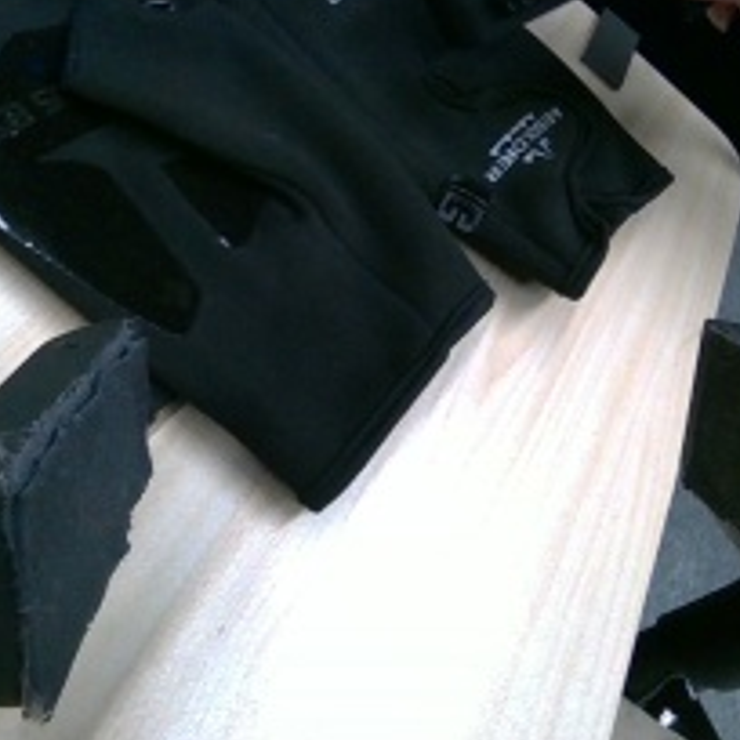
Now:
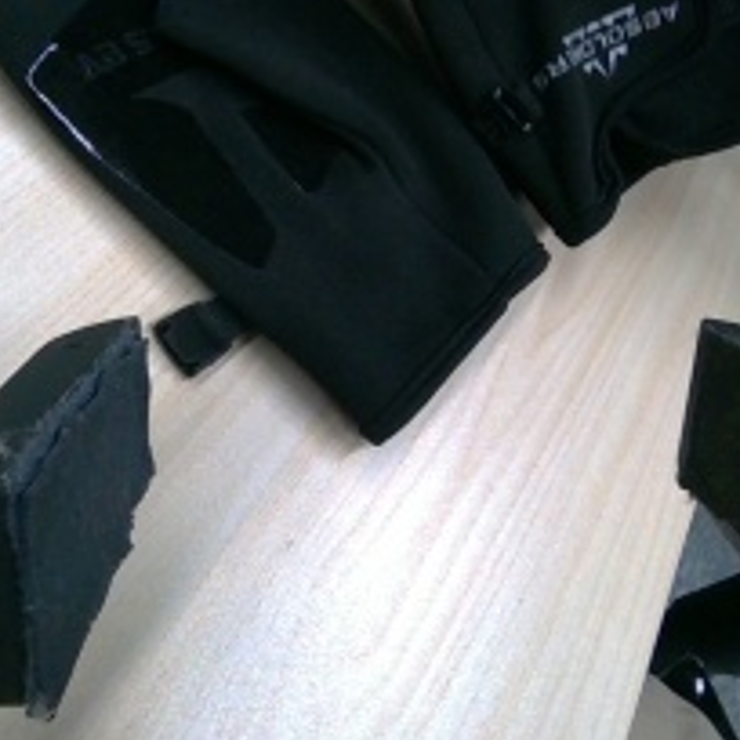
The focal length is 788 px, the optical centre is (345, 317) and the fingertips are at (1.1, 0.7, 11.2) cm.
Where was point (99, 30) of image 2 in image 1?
[3, 91]
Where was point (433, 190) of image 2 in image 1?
[368, 235]
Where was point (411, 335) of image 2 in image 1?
[347, 394]
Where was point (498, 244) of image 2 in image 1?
[439, 288]
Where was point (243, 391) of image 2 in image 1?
[169, 466]
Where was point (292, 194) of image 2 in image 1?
[218, 250]
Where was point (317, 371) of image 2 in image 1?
[248, 438]
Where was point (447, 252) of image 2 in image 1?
[385, 300]
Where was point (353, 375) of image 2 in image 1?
[288, 439]
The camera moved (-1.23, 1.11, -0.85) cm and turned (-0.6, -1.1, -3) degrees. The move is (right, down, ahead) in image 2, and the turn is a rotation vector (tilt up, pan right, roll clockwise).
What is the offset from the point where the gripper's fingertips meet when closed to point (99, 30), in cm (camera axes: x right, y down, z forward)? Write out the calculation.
Same point in image 1: (3, 91)
Lens distortion: small
Without the rotation = (3, 91) rotated by (0.6, 1.1, 3) degrees = (32, 67)
Shift in x = 32 - 99 = -67 px
Pixels from centre = 32 - 345 = -313 px
Depth = (focal length * move right - pixels from centre * move ahead) / shift = (788 * (-1.23) - (-313) * (-0.85)) / (-67) = (-969.24 - 266.05) / (-67) = -1235.29 / (-67) = 18.4 cm
Right of the camera = (x - centre x) * depth / focal length = (99 - 345) * 18.4 / 788 = -5.7 cm
Down from the camera = (y - centre y) * depth / focal length = (30 - 317) * 18.4 / 788 = -6.7 cm
Offset = (right, down, depth) - fingertips = (-5.7, -6.7, 18.4) - (1.1, 0.7, 11.2) = (-6.8, -7.4, 7.2) cm
Would the fingertips close on that exact spot? no
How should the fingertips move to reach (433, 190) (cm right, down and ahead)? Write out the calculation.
Same point in image 1: (368, 235)
Lens distortion: small
Without the rotation = (368, 235) rotated by (0.6, 1.1, 3) degrees = (388, 228)
Shift in x = 388 - 433 = -45 px
Pixels from centre = 388 - 345 = 43 px
Depth = (focal length * move right - pixels from centre * move ahead) / shift = (788 * (-1.23) - 43 * (-0.85)) / (-45) = (-969.24 - (-36.55)) / (-45) = -932.69 / (-45) = 20.7 cm
Right of the camera = (x - centre x) * depth / focal length = (433 - 345) * 20.7 / 788 = 2.3 cm
Down from the camera = (y - centre y) * depth / focal length = (190 - 317) * 20.7 / 788 = -3.3 cm
Offset = (right, down, depth) - fingertips = (2.3, -3.3, 20.7) - (1.1, 0.7, 11.2) = (1.2, -4.0, 9.5) cm
Would the fingertips close on that exact spot? no
